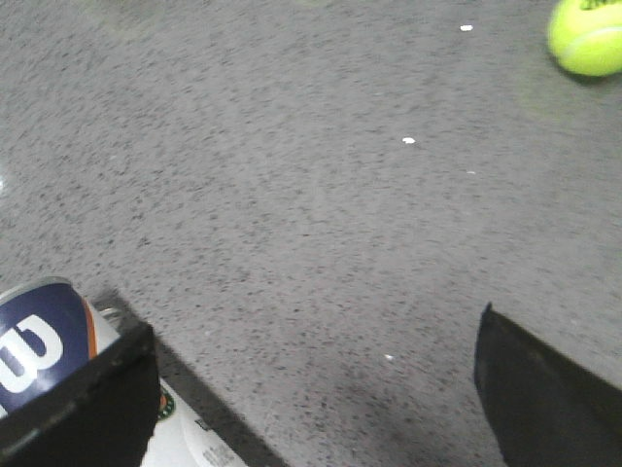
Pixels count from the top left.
(1) Where, left or right, would the tennis ball seen at x=584, y=26 be in a top-bottom flipped copy of the picture?
Solution: right
(2) If the image were rotated 180 degrees, which side would the tennis ball seen at x=584, y=26 be on, left or right?
Solution: left
(3) A rangefinder aimed at the tennis ball seen at x=584, y=26 accidentally measured the can seen at x=52, y=331 instead. Is the resulting reading for the tennis ball seen at x=584, y=26 too high or too low?
Solution: too low
(4) If the arm drove the camera straight at either of the can seen at x=52, y=331 or the tennis ball seen at x=584, y=26 at the same speed, which would leave more time to stop before impact?
Solution: the tennis ball
